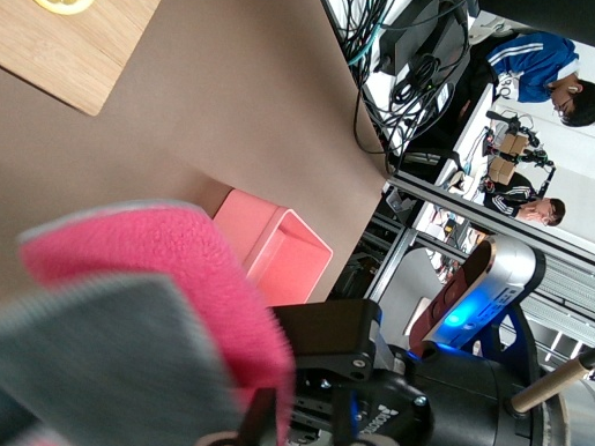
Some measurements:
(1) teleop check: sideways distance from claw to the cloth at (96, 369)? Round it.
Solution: 8 cm left
